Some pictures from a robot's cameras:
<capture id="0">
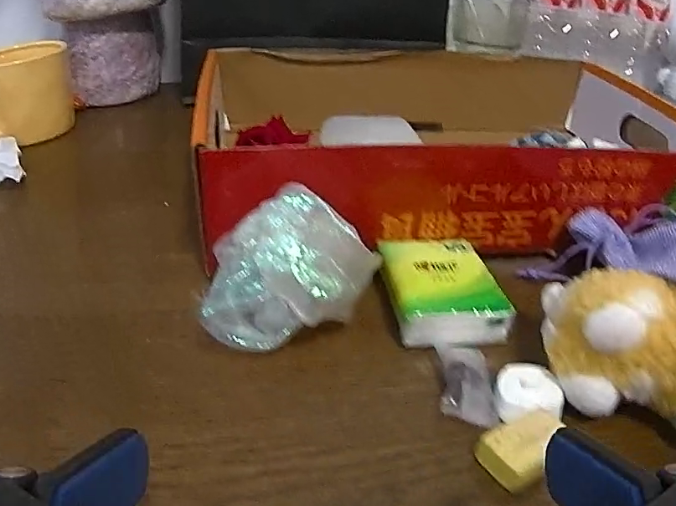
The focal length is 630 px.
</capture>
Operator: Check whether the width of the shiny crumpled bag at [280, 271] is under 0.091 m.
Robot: Yes.
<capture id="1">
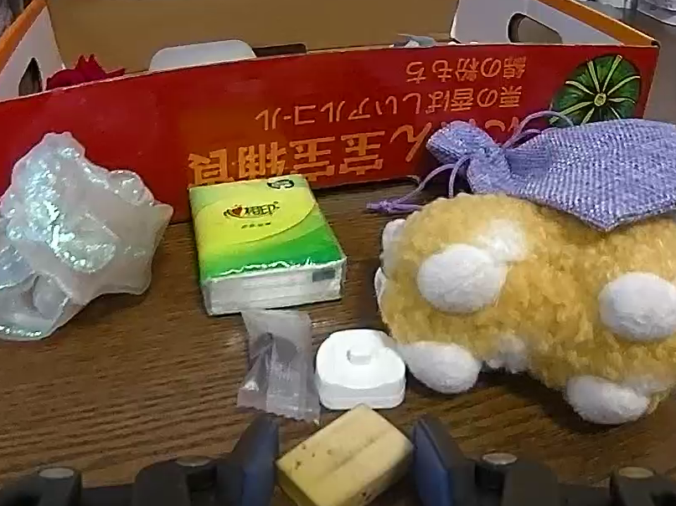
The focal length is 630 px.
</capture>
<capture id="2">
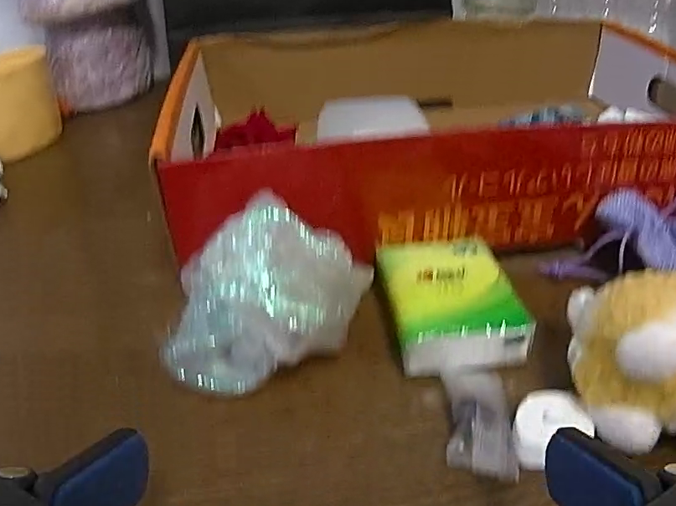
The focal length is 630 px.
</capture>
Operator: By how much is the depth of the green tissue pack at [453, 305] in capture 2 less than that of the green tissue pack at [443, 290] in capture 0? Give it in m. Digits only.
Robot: 0.044
